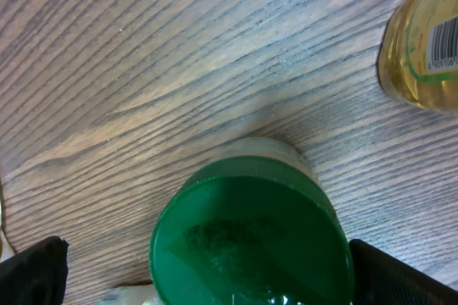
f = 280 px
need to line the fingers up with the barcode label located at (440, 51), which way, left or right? Right.
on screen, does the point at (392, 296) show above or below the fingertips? Below.
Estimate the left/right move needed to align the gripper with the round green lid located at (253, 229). 13 mm to the right.
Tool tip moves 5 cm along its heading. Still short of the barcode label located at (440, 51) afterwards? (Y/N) N.
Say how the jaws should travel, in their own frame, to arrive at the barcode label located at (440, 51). 79 mm to the right, then 63 mm up, then 29 mm forward.
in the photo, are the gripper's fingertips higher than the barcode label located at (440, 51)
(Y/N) N.
